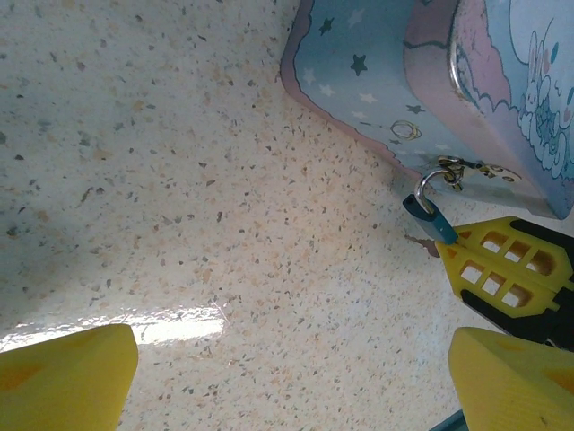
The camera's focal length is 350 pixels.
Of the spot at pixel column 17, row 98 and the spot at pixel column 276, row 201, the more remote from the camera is the spot at pixel column 276, row 201.
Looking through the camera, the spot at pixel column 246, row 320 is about 15.9 cm away.
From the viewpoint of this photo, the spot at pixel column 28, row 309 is 10.4 cm away.
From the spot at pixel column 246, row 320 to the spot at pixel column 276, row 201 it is 5.6 cm.
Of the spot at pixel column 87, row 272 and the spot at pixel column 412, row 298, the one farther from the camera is the spot at pixel column 412, row 298.
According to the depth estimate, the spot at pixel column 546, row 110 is 13.8 cm from the camera.
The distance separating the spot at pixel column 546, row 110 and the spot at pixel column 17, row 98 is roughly 18.2 cm.
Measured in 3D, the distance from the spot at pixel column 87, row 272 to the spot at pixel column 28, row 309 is 1.8 cm.
